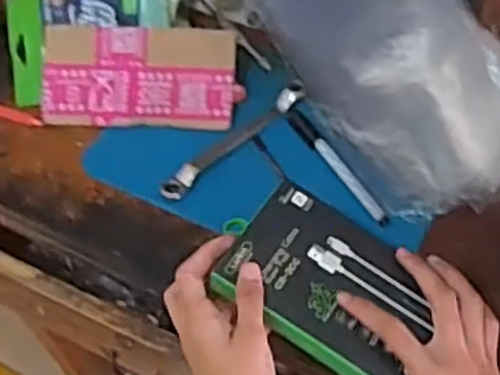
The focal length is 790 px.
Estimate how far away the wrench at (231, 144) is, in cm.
69.1
